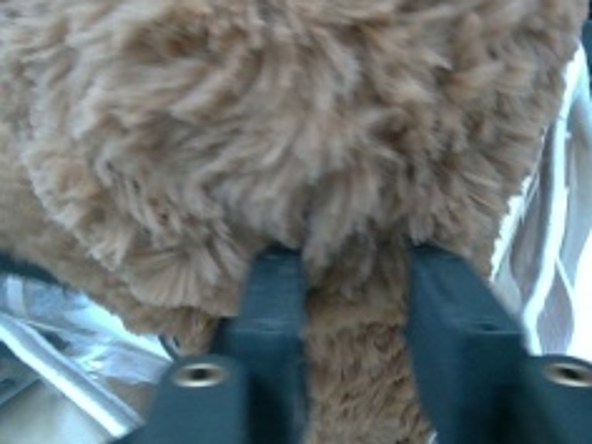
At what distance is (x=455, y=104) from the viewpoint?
8.5 cm

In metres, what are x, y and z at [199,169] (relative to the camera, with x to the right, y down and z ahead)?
(-0.016, -0.008, 0.090)

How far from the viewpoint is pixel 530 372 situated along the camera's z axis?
6.9 centimetres

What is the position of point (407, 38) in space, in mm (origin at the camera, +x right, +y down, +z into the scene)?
(16, -27, 81)

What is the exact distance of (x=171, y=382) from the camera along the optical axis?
67mm

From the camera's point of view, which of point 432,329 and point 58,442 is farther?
point 58,442

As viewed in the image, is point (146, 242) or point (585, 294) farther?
point (585, 294)

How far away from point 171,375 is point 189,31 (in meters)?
0.049

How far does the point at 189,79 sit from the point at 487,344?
58 millimetres

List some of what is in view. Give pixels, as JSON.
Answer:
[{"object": "plush limb", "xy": [354, 377]}]

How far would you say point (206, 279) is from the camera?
98mm

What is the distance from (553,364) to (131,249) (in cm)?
7.0

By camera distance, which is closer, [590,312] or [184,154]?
[184,154]

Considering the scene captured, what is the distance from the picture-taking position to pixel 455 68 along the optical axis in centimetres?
8.4

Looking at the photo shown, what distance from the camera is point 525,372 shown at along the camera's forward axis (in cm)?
7.0

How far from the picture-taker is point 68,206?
95 mm

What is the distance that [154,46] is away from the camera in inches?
3.29

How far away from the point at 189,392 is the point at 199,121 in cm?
4.2
